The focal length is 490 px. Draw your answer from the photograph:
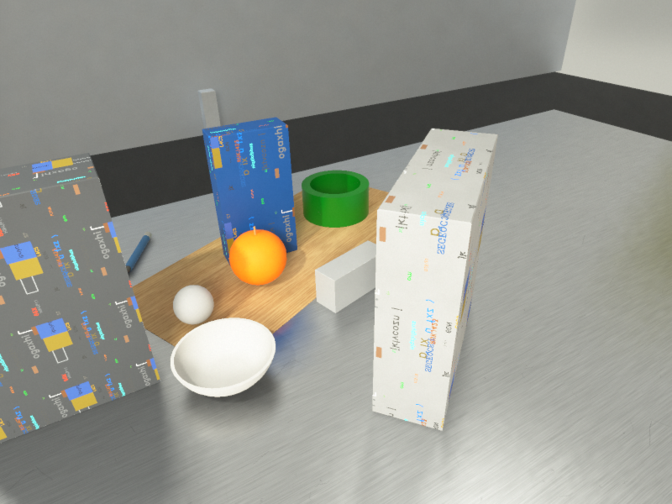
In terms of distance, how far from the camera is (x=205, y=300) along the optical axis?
516 millimetres

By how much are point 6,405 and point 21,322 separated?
80 mm

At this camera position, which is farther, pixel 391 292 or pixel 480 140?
pixel 480 140

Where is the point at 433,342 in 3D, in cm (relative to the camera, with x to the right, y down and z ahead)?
(7.3, 6.8, 36.4)

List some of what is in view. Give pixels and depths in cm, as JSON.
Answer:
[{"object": "box", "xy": [428, 273], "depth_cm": 33.4}, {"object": "block", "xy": [347, 277], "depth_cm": 53.6}, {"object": "pen", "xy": [138, 251], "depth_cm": 65.2}]

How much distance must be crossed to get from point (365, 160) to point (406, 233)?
63.5cm

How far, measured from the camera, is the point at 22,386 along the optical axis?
39.6cm

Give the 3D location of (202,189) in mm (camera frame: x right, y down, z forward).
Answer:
(-760, -357, 2771)

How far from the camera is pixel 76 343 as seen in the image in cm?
40.3

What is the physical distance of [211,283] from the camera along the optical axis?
1.965 feet

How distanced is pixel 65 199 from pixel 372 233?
0.425 m

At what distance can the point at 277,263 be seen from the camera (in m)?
0.567

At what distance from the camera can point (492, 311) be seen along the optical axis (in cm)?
54.3

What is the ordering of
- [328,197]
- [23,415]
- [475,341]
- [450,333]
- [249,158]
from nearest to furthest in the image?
[450,333] < [23,415] < [475,341] < [249,158] < [328,197]

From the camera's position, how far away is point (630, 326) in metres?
0.516

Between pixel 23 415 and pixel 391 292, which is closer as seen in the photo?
pixel 391 292

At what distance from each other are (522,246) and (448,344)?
0.350 meters

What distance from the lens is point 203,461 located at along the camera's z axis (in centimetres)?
39.1
